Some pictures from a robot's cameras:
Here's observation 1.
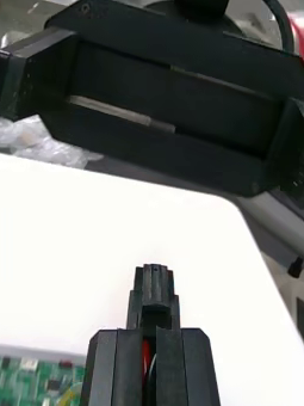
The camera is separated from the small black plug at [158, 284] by 13 cm.
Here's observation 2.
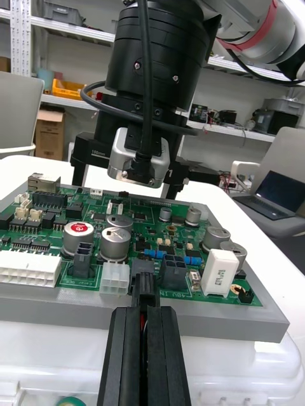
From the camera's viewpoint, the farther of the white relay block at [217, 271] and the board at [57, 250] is the board.
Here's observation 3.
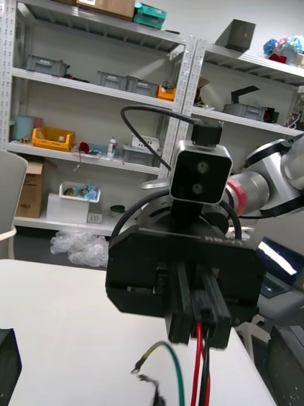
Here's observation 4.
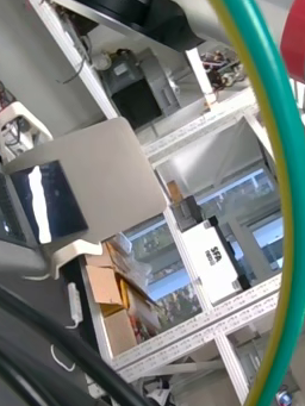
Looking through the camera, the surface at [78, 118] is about 324 cm away.
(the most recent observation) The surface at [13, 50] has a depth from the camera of 285 cm.
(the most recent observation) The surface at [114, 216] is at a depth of 173 cm.
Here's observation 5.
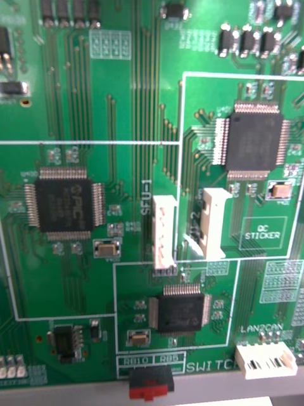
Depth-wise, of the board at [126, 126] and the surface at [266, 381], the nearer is the board at [126, 126].
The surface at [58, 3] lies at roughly 3 cm from the camera.
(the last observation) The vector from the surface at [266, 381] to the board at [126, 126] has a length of 7 cm.
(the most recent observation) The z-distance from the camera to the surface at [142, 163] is 4 cm.
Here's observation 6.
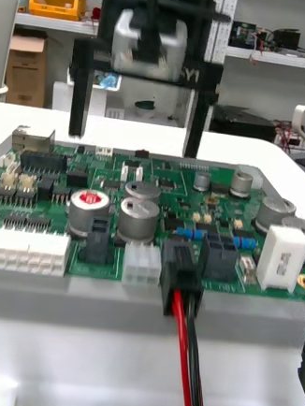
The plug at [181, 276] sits 13 cm from the camera.
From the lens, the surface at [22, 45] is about 224 cm away.
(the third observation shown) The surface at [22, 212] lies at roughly 251 cm from the camera.
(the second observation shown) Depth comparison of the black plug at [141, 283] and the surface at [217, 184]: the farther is the surface at [217, 184].
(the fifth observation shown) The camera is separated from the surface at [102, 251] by 5 cm.
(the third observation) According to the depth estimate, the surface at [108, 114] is 277 cm from the camera.
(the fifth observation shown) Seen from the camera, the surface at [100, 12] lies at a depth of 4 cm.
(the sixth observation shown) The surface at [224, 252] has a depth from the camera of 15 cm.
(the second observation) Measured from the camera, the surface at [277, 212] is 151 cm away.
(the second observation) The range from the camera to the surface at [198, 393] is 14 cm.
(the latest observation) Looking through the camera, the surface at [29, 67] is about 234 cm away.
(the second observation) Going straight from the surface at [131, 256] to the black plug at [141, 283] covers 4 cm.
